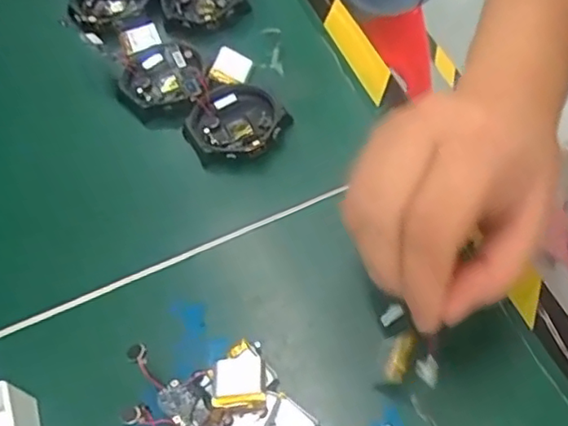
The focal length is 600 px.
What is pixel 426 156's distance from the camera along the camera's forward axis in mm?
209

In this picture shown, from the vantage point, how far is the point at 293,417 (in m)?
0.25

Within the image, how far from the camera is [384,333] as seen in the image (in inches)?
10.30

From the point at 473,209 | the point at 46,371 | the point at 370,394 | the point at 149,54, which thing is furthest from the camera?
the point at 149,54

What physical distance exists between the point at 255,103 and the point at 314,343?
0.15m

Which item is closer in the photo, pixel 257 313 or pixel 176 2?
pixel 257 313

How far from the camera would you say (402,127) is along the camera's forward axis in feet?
0.72

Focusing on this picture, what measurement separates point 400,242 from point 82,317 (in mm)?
162

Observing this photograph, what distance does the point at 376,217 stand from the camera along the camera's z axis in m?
0.22

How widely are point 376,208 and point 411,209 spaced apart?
0.01 metres

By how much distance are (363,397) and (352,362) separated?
0.02 metres

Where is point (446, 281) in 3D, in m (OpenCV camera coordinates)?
(0.059, 0.025, 0.210)

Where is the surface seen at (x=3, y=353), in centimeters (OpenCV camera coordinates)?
(-12.5, 6.5, 29.2)

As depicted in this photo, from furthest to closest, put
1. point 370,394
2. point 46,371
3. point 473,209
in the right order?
point 46,371
point 370,394
point 473,209

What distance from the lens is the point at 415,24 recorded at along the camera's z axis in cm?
93.4

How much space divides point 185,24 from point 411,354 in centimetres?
25.3

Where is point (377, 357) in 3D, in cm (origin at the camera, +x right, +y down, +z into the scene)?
(4.2, 6.3, 25.7)

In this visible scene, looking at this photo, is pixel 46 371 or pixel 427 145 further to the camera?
pixel 46 371

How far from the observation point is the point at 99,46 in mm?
371

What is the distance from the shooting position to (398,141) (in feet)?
0.71

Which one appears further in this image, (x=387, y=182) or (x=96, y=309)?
(x=96, y=309)

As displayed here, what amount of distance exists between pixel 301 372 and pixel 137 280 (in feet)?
0.31

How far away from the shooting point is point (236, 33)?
38.3 centimetres
